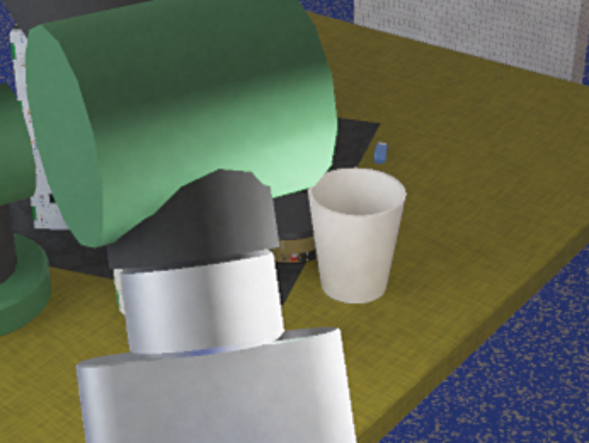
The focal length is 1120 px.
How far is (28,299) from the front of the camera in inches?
38.51

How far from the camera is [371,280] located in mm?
1014

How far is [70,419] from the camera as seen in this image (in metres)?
0.890

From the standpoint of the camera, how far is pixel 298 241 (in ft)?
3.478

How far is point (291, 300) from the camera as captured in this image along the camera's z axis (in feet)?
3.378

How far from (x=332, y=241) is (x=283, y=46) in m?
0.504

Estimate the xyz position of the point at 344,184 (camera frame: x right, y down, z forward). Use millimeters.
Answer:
(45, -34, 1038)

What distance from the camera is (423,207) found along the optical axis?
1168 mm

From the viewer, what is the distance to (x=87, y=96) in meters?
0.457

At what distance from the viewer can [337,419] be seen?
51.9 centimetres

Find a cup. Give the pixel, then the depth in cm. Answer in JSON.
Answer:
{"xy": [356, 239], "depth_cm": 98.0}

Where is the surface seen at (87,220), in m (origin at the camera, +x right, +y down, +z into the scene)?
(-0.092, 0.000, 0.498)
